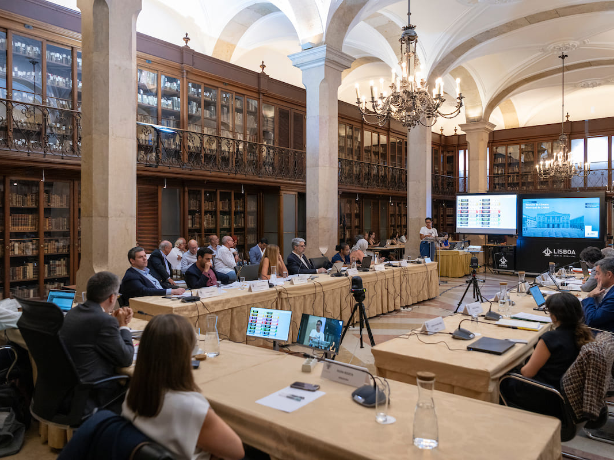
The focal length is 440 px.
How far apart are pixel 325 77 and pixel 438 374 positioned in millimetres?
7237

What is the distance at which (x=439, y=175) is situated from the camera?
17.5 m

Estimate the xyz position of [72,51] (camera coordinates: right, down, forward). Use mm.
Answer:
(-4276, -3256, 8156)

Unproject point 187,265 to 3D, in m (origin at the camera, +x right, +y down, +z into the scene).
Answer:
(-2.12, 0.64, 7.90)

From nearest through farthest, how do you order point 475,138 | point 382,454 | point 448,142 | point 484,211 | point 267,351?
point 382,454, point 267,351, point 484,211, point 475,138, point 448,142

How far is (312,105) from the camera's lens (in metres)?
8.97

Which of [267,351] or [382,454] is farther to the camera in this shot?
[267,351]

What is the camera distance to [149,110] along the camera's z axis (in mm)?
9420

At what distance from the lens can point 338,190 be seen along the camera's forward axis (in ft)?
43.4

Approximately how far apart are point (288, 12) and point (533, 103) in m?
13.1

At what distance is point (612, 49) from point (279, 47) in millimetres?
9403

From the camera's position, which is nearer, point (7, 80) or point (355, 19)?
point (7, 80)

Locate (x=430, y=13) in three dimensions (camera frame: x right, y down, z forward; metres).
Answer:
(2.98, -5.21, 10.61)

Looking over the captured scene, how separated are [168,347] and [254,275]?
491 cm

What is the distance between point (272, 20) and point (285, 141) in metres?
3.06

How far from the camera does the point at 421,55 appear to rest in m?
11.6

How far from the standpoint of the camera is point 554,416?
2615 mm

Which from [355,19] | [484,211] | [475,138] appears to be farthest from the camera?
[475,138]

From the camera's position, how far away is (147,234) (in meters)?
9.45

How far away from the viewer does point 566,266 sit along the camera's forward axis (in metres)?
8.17

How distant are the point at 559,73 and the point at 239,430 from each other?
1630 centimetres

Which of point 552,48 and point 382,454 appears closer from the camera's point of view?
point 382,454

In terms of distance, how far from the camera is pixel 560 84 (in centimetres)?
1580
